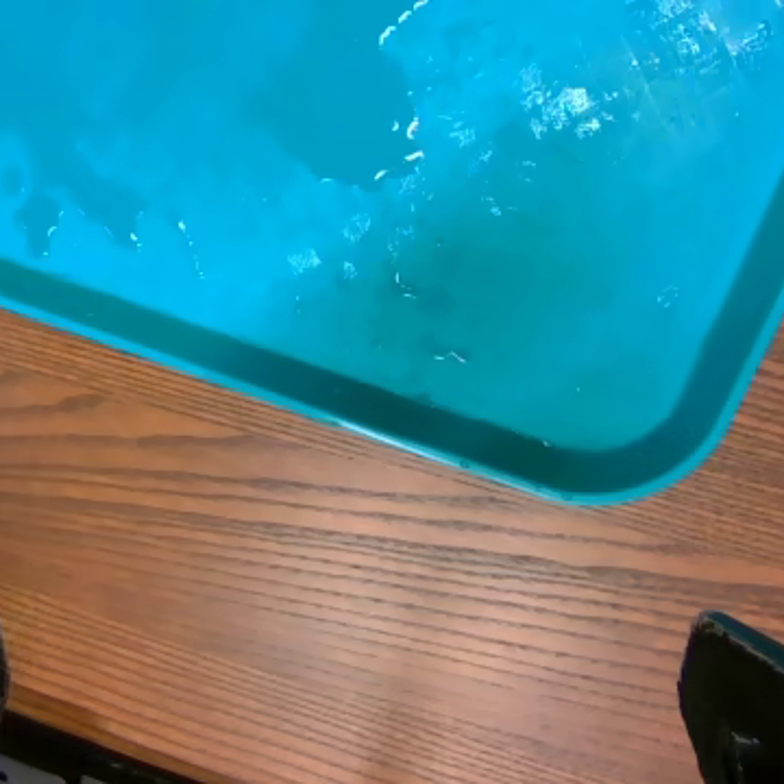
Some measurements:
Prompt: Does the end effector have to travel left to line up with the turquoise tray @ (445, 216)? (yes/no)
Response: no

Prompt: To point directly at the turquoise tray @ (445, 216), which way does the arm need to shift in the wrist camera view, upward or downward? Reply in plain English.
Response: Up, in the camera frame.

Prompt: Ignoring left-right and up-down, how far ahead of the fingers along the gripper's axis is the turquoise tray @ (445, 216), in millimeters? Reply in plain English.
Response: Roughly 187 mm ahead of the tips.

